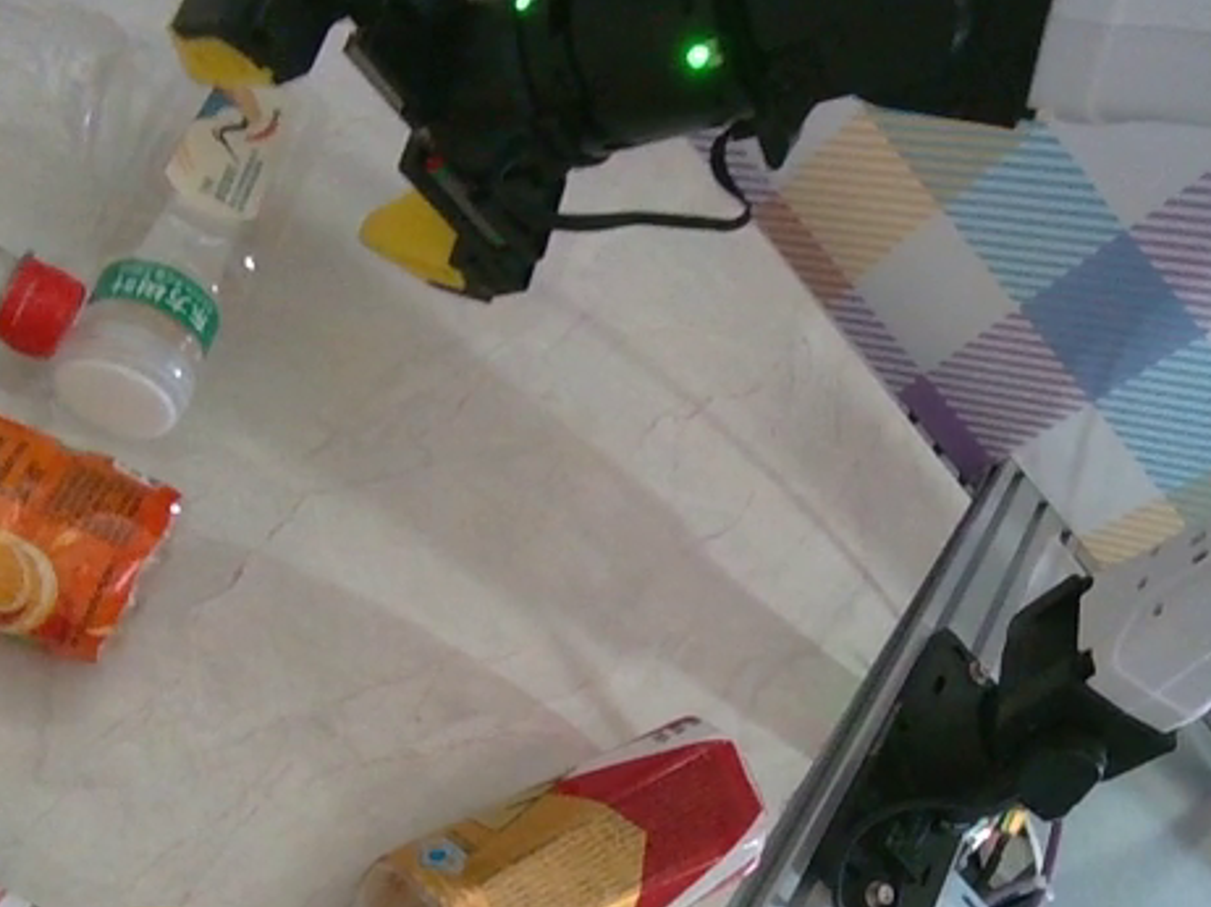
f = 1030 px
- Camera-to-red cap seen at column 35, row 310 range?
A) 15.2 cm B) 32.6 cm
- B)
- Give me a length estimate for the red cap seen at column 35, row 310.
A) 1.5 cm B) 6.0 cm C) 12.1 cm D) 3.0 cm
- D)
